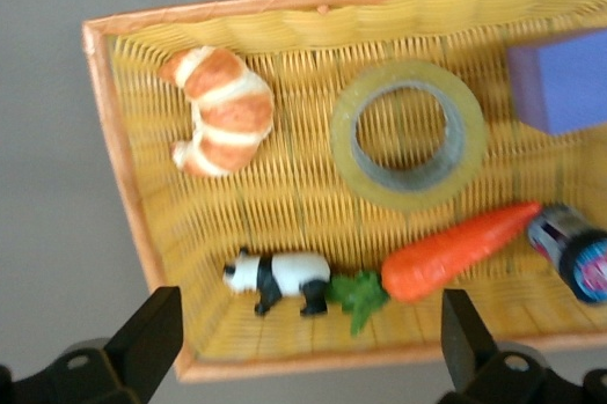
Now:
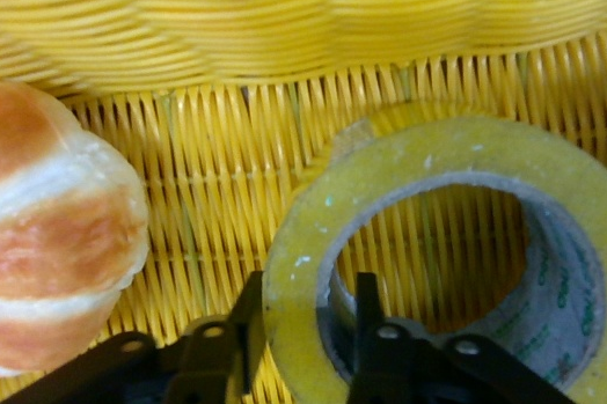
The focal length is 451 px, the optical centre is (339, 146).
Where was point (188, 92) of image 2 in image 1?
[288, 53]
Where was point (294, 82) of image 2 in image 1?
[337, 49]
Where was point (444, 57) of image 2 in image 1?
[406, 37]
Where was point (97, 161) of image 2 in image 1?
[258, 81]
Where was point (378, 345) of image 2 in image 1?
on the gripper
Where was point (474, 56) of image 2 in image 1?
[420, 37]
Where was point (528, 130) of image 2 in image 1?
[432, 65]
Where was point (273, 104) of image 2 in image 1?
[328, 59]
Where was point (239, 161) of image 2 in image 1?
[311, 86]
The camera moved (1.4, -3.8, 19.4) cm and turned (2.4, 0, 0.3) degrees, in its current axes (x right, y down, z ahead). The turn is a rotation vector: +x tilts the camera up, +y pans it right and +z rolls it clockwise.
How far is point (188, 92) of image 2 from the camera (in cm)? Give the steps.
Match in image 1: (288, 53)
Lens distortion: small
Without the rotation = (288, 53) rotated by (-2.4, 0, -0.3) degrees = (288, 73)
Shift in x = 288 − 188 = 100 px
Pixels from centre = 288 − 339 = -51 px
Depth = (focal length × move right − pixels from centre × move ahead) / shift = (451 × 1.4 − (-51) × 19.4) / 100 = (631.4 − (-989.4)) / 100 = 1620.8 / 100 = 16.2 cm
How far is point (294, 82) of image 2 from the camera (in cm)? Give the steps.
Match in image 1: (337, 49)
Lens distortion: small
Without the rotation = (337, 49) rotated by (-2.4, 0, -0.3) degrees = (337, 69)
Shift in x = 337 − 294 = 43 px
Pixels from centre = 337 − 339 = -2 px
Depth = (focal length × move right − pixels from centre × move ahead) / shift = (451 × 1.4 − (-2) × 19.4) / 43 = (631.4 − (-38.8)) / 43 = 670.2 / 43 = 15.6 cm
